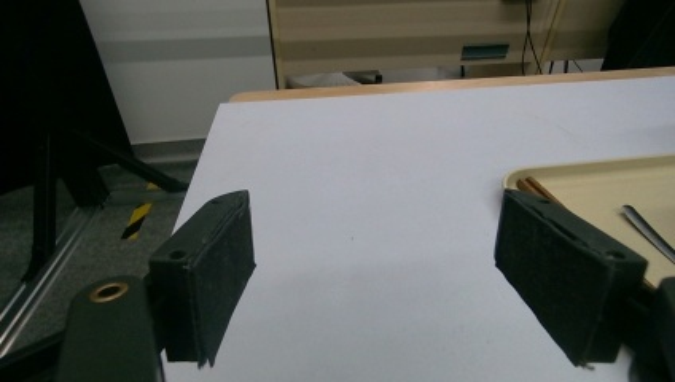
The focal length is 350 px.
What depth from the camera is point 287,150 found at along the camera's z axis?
322mm

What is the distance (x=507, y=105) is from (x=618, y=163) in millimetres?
151

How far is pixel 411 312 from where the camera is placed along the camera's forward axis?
0.18 m

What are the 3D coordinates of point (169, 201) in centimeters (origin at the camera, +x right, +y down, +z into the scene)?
(-62.5, 4.2, 128.4)

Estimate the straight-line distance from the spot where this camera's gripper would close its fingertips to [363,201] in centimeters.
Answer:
14.5

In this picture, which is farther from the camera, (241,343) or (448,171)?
(448,171)

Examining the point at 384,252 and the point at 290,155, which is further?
the point at 290,155

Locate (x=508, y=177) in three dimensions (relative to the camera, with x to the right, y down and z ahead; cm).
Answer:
(12.9, -0.9, 25.8)

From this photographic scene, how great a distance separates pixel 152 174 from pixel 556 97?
49.72 inches

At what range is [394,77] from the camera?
203.9cm

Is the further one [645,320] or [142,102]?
[142,102]

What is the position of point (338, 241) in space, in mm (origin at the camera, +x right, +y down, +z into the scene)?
(1, 33, 225)

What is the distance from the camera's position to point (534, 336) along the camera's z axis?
168 millimetres

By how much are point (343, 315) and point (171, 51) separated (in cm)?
138.5

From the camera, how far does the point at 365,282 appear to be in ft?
0.65

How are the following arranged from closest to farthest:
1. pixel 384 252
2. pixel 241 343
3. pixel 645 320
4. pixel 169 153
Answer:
pixel 645 320 → pixel 241 343 → pixel 384 252 → pixel 169 153

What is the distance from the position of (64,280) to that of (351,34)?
1.27 meters

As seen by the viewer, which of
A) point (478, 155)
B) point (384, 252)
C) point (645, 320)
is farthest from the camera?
point (478, 155)

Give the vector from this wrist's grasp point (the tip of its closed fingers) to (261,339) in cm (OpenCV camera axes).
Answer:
(-4.8, 6.7, 5.7)

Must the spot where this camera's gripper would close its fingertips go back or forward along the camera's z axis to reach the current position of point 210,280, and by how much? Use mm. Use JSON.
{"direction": "back", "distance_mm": 41}

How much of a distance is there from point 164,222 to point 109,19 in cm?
73.2

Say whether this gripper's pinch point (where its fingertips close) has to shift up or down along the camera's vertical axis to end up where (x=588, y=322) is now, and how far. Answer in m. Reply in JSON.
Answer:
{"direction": "down", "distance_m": 0.020}

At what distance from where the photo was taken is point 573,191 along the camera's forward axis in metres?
0.26

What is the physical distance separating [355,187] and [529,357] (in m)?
0.16

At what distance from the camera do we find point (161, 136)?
146.7cm

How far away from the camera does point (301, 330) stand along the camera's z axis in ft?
0.57

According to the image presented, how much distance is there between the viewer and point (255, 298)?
0.19m
